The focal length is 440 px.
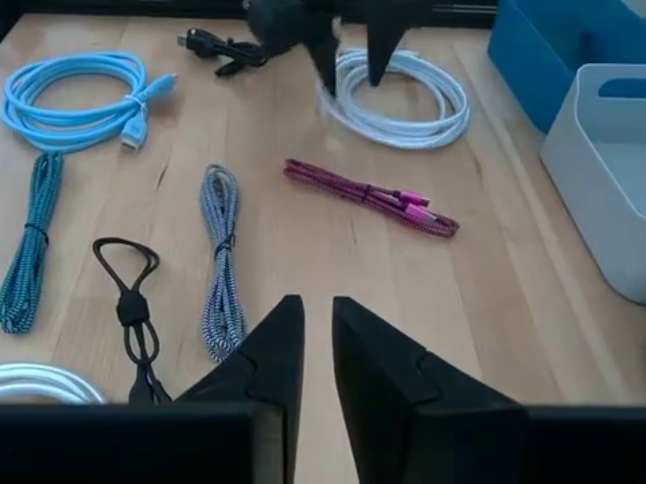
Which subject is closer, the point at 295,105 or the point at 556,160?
the point at 556,160

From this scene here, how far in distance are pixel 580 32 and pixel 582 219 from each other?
1.029 feet

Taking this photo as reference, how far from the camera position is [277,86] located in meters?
0.471

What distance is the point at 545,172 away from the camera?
16.79 inches

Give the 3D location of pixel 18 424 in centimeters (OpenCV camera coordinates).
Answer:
(-2.3, 1.4, 3.1)

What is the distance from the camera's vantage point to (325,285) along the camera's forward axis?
325mm

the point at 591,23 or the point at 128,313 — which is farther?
the point at 591,23

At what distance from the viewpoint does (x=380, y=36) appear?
1.345ft

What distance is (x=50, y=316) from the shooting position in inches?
11.18

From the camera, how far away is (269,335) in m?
0.080

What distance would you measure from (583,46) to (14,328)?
0.655m

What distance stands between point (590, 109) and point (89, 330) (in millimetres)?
465

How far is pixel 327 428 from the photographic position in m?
0.264

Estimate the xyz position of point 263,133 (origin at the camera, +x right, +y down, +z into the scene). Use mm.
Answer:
(-59, -106, 422)

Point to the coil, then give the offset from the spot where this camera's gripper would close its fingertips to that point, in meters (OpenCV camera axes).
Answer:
(403,104), offset (0.084, -0.164, 0.361)

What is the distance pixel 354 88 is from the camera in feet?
1.570

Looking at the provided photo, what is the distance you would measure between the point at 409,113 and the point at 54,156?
13.56 inches
